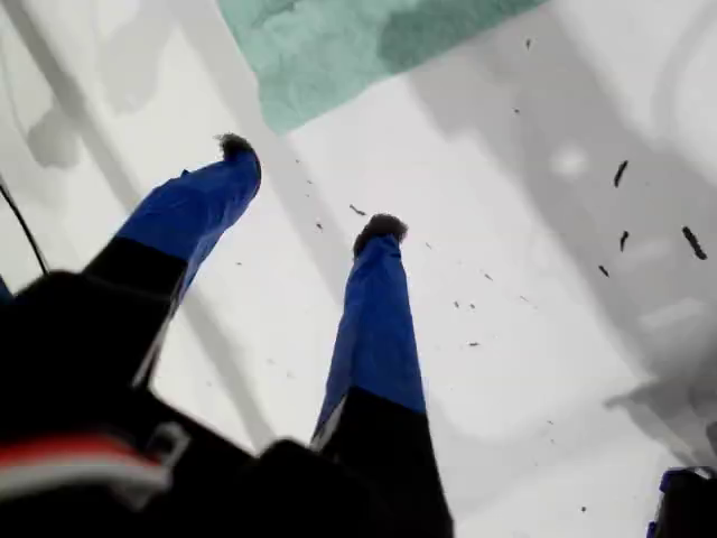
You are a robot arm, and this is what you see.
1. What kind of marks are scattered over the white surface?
Small dark specks and short streaks
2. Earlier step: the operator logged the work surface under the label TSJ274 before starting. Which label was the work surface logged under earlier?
TSJ274
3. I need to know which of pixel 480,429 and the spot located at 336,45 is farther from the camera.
Pixel 480,429 is farther.
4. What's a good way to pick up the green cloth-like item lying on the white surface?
Pinch an edge gently and lift slowly
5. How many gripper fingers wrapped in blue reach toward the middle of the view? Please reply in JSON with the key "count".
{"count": 2}
